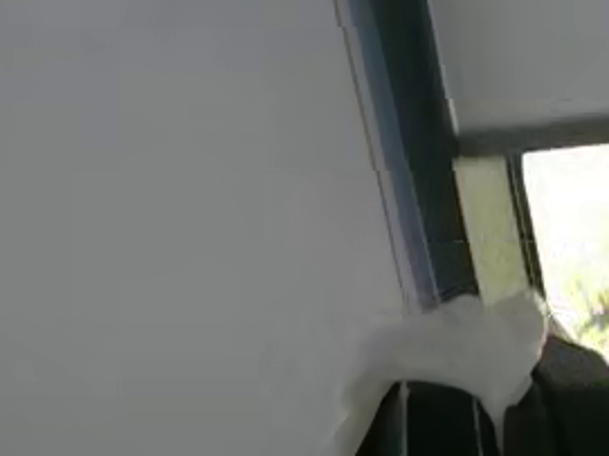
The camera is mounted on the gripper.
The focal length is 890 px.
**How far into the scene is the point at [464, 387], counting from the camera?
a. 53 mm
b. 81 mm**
b.

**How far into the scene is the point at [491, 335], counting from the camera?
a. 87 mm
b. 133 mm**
a.

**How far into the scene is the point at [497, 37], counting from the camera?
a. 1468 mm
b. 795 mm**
b.

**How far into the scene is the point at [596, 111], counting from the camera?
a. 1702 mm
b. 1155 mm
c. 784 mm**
c.

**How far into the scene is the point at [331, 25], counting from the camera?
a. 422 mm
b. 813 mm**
b.

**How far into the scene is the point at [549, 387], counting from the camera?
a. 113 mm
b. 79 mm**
b.

